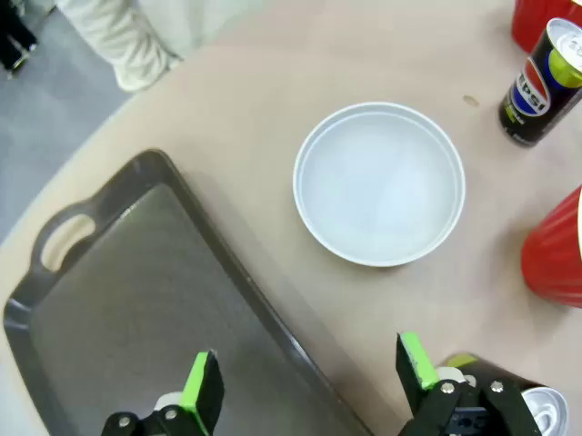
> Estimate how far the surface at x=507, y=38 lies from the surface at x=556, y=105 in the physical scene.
6.2in
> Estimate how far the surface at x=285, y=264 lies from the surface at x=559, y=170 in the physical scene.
10.2in
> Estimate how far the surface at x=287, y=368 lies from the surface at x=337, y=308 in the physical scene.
2.3in
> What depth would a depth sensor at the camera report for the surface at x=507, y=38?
10.2in
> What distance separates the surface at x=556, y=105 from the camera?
6.5in
